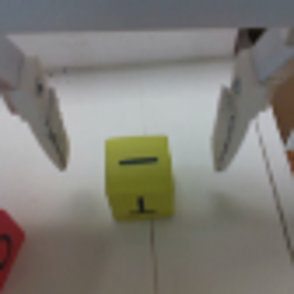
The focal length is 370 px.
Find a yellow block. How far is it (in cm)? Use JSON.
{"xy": [138, 183], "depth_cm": 18.5}
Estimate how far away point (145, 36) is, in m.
0.26
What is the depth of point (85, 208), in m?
0.22
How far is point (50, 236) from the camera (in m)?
0.21
